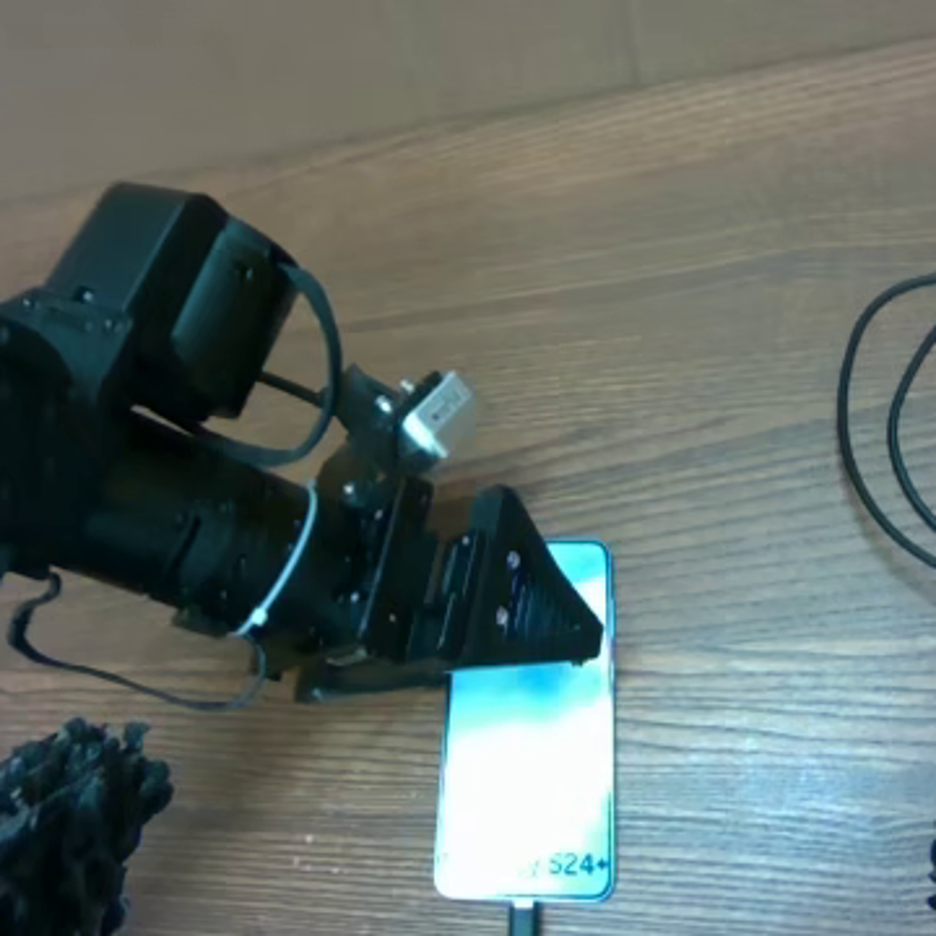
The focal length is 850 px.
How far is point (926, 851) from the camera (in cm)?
33.2
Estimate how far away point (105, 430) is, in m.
0.25
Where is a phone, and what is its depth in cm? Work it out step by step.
Position in the image: (526, 789)
Edge pixels: (448, 722), (612, 722)
Size in the image = 612 − 448 = 164 px
True size ≈ 7.7 cm
Depth = focal length × true size / size in the image = 850 × 7.7 / 164 = 39.9 cm
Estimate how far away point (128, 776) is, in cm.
9.2
